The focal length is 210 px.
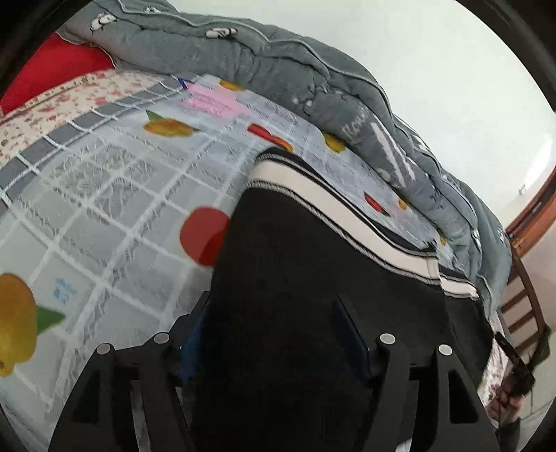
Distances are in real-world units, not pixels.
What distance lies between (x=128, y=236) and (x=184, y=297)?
51 mm

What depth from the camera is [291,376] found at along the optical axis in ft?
0.283

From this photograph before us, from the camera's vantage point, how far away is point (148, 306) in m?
0.092

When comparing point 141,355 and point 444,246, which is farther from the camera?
point 444,246

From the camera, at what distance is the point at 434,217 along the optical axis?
0.491m

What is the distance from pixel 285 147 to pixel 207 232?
0.783 ft

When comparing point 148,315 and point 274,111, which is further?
point 274,111

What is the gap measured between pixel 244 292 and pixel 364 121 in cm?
43.0

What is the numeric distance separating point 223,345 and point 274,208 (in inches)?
3.84

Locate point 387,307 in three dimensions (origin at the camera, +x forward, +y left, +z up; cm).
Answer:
(15.6, -9.5, -5.6)

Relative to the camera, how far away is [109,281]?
0.086 metres

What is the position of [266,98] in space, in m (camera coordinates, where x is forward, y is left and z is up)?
(0.379, 0.018, 0.302)

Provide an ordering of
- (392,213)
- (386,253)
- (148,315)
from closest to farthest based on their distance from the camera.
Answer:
1. (148,315)
2. (386,253)
3. (392,213)

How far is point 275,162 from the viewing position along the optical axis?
0.583ft

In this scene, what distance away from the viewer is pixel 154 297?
0.096 metres

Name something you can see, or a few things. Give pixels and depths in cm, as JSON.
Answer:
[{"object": "bedspread", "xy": [104, 208], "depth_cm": 10.5}]

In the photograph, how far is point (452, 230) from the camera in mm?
502

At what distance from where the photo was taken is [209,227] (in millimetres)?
144
